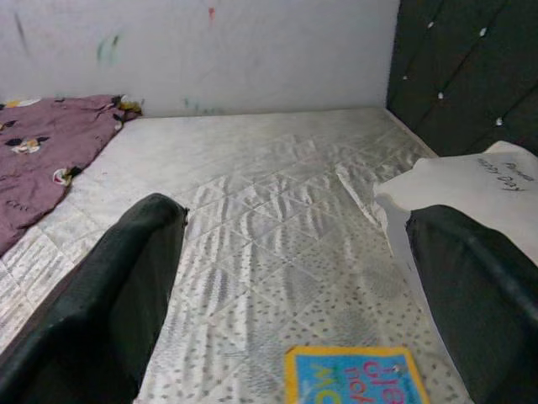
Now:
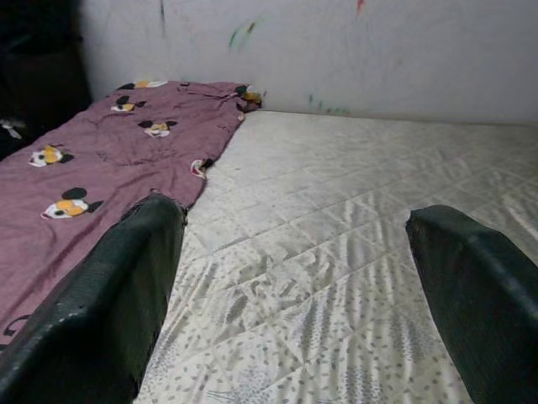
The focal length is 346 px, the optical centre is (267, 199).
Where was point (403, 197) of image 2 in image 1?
[251, 177]
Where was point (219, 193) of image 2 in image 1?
[81, 196]
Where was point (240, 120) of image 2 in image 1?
[117, 129]
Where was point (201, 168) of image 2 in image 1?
[65, 176]
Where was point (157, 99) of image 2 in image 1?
[29, 117]
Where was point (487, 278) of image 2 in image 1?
on the gripper
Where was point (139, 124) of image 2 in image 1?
[6, 143]
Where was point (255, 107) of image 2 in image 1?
[134, 115]
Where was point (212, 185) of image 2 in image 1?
[76, 191]
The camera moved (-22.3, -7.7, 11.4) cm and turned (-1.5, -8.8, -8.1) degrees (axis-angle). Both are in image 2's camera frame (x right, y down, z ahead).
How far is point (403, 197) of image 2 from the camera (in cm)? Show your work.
In image 1: (251, 177)
Lens distortion: small
Without the rotation = (251, 177) rotated by (1.5, 8.8, 8.1) degrees = (308, 169)
Disparity in x = 308 - 403 = -95 px
Pixels from centre = 308 - 267 = 41 px
Depth = (focal length * move right - pixels from centre * move ahead) / disparity = (346 * (-22.3) - 41 * 11.4) / (-95) = (-7715.8 - 467.4) / (-95) = -8183.2 / (-95) = 86.1 cm
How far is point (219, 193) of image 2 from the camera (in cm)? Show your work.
In image 1: (81, 196)
Lens distortion: small
Without the rotation = (81, 196) rotated by (1.5, 8.8, 8.1) degrees = (147, 167)
Disparity in x = 147 - 219 = -72 px
Pixels from centre = 147 - 267 = -120 px
Depth = (focal length * move right - pixels from centre * move ahead) / disparity = (346 * (-22.3) - (-120) * 11.4) / (-72) = (-7715.8 - (-1368)) / (-72) = -6347.8 / (-72) = 88.2 cm
